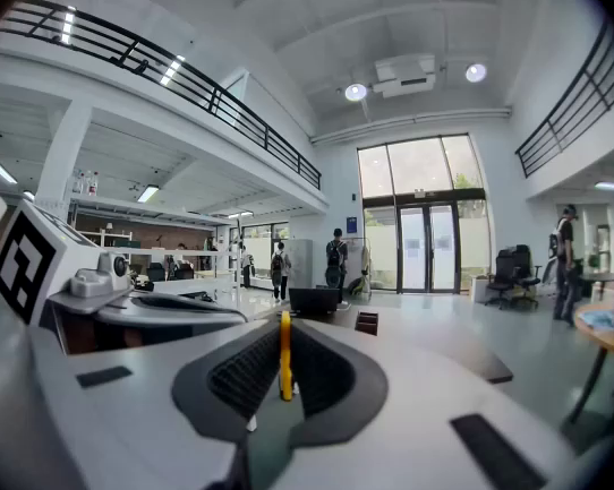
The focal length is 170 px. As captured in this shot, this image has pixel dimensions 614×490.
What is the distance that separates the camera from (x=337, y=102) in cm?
431.6

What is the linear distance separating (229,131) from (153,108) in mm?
1041

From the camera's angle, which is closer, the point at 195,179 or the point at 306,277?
the point at 195,179

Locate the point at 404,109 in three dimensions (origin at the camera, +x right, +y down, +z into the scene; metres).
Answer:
(3.009, -3.898, 3.875)

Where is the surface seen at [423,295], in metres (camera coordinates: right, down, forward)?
(3.151, 1.402, 4.203)

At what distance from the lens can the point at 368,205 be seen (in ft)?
16.241

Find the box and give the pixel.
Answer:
[366,323]

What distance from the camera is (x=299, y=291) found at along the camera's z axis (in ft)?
3.432

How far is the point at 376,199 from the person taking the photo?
485.1 cm

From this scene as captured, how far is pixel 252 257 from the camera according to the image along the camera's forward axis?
6.255 m

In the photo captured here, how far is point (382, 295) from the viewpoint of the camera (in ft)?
15.042

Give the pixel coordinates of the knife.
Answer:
[287,358]

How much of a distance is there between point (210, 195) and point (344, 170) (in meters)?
3.971

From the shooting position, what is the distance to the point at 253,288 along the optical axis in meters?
5.919

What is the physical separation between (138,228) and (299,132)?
6.309 m

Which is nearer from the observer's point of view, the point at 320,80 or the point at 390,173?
the point at 320,80

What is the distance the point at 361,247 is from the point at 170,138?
4711 mm

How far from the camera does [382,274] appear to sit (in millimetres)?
4865
